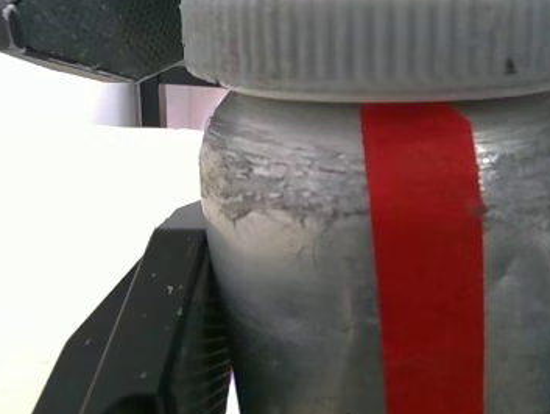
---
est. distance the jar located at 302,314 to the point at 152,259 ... 0.02 meters
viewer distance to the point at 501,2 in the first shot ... 0.05 meters
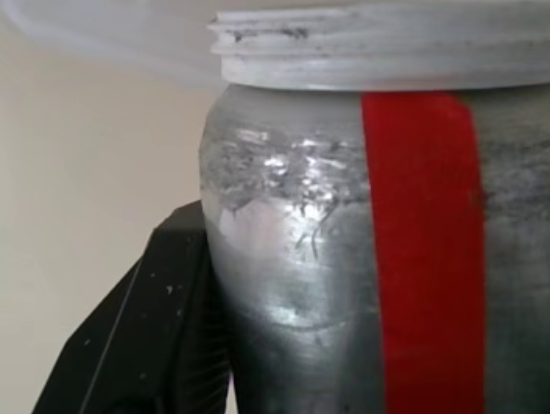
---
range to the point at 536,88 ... 0.06 meters
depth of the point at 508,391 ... 0.06 meters
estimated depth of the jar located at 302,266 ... 0.06 meters
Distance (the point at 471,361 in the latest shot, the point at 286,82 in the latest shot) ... 0.03 meters
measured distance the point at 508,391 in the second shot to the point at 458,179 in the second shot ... 0.02 meters
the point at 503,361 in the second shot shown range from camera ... 0.06 meters
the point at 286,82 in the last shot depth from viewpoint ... 0.06 meters
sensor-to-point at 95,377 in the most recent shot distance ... 0.06 meters
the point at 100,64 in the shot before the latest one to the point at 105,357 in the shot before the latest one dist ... 0.05 meters
